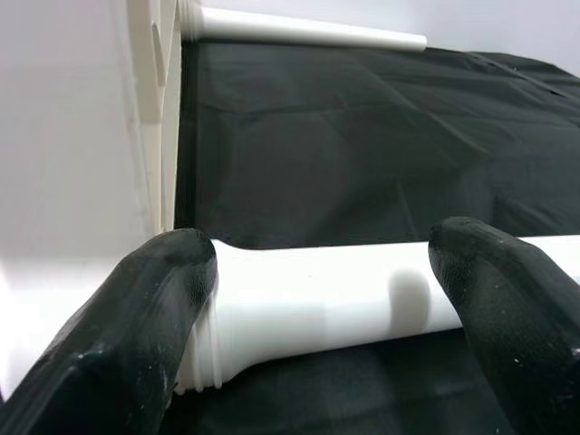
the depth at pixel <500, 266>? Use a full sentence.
The camera is separated from pixel <500, 266> by 7.3cm.
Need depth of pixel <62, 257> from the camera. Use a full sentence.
From the lens, pixel <62, 257> is about 9.3cm away.
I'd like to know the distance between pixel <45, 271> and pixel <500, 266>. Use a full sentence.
As the crow flies, pixel <45, 271> to pixel <500, 266> is 10.7cm.
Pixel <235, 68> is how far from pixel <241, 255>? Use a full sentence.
Taking depth into account, pixel <241, 255> and pixel <235, 68> are 32.8cm apart.
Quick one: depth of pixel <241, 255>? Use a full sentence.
The distance from the camera to pixel <241, 255> comes out to 12.0cm.
